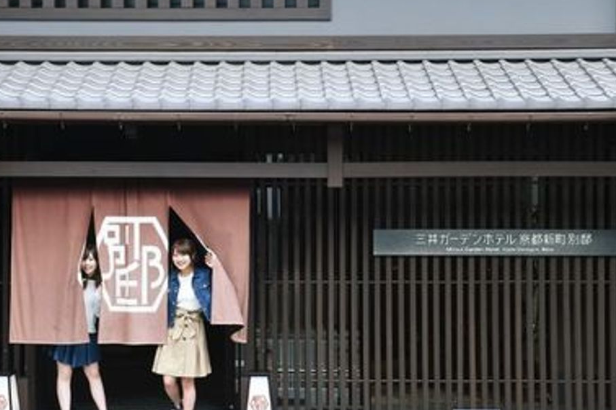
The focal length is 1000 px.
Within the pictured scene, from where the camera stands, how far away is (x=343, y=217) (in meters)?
11.2

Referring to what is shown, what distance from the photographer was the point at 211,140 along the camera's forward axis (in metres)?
11.7

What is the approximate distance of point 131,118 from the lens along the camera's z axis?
9890 mm

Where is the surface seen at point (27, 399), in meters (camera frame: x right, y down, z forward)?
(-3.02, 2.10, 10.62)

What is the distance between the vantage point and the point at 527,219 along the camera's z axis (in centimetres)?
1128

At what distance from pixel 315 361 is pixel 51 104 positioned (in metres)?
4.03

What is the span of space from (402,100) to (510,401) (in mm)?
3676

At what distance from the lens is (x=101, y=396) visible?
1055 cm

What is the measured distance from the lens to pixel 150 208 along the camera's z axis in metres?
10.5

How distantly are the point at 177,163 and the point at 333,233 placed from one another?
78.7 inches

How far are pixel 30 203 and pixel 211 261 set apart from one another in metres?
2.03

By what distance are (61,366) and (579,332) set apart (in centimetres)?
568

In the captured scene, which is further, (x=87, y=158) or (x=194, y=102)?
(x=87, y=158)

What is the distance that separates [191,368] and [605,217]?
4859 millimetres

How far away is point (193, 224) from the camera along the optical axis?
10535 mm

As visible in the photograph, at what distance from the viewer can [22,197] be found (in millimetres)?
10477

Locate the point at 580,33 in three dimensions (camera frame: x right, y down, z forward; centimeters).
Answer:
(308, -194, 1159)

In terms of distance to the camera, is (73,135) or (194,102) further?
(73,135)

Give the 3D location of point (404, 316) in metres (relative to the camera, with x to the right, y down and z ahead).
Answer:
(1.08, 1.25, 11.24)

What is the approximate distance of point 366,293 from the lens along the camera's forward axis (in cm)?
1119
